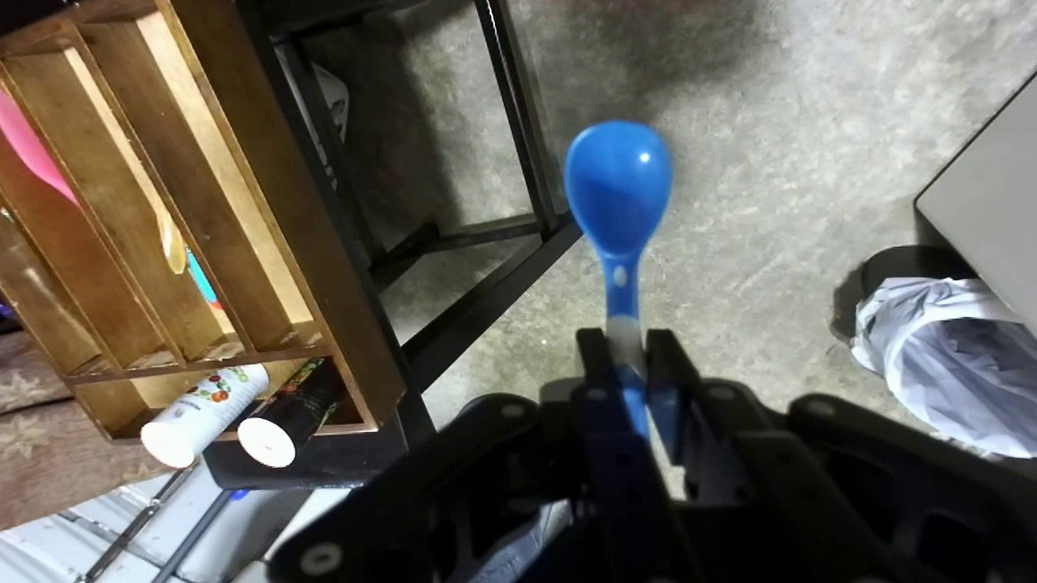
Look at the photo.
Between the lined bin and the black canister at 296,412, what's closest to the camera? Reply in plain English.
The black canister is nearer.

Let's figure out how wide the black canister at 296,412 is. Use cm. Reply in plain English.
I'd estimate 3.8 centimeters.

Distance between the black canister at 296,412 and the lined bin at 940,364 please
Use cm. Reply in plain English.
Around 86.4 centimeters, point to point.

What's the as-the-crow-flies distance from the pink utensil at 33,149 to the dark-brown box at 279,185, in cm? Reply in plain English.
They're about 19.0 centimeters apart.

